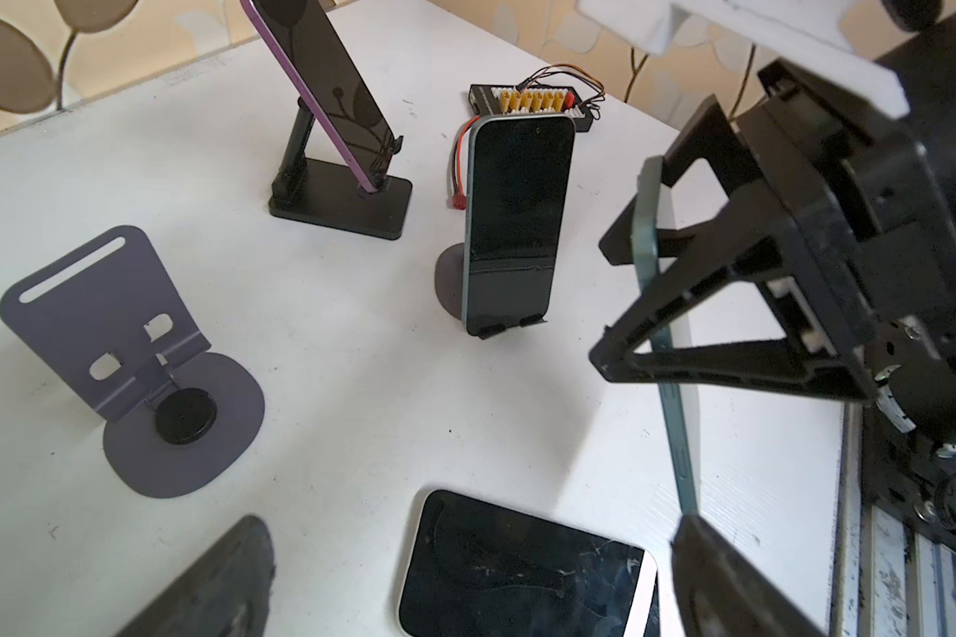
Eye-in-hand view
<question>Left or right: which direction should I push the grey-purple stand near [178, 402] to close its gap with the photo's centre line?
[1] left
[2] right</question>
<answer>2</answer>
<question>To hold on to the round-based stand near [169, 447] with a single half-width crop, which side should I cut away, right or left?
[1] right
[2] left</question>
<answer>1</answer>
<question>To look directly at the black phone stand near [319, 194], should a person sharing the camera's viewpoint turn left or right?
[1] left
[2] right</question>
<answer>1</answer>
